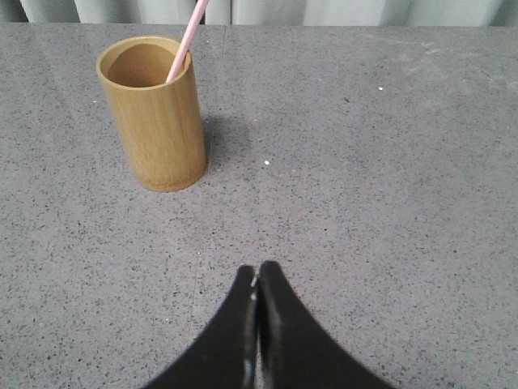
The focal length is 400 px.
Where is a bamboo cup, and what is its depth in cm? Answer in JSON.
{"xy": [155, 113], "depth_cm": 32.6}
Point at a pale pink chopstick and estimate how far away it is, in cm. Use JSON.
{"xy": [179, 56], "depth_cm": 33.7}
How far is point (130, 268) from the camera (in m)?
0.351
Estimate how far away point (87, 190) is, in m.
0.406
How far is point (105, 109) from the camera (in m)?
0.492
